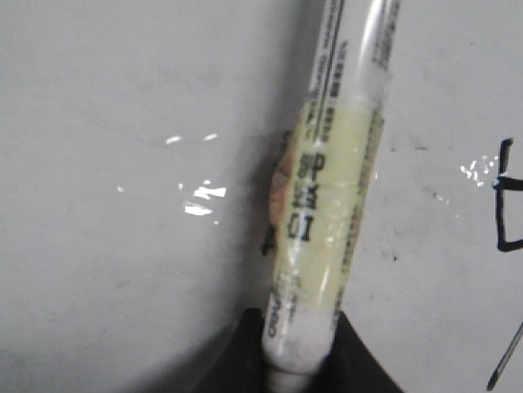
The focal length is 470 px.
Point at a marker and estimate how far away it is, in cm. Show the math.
Pixel: (337, 133)
Edges: (280, 216), (357, 233)
Apparent size = √((357 − 280)² + (233 − 216)²) = 79 px
Actual size ≈ 1.6 cm
Distance from the camera = focal length × actual size ÷ apparent size = 470 × 1.6 ÷ 79 = 9.5 cm
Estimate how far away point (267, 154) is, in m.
0.113
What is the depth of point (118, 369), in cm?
10.6
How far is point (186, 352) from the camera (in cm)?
11.2
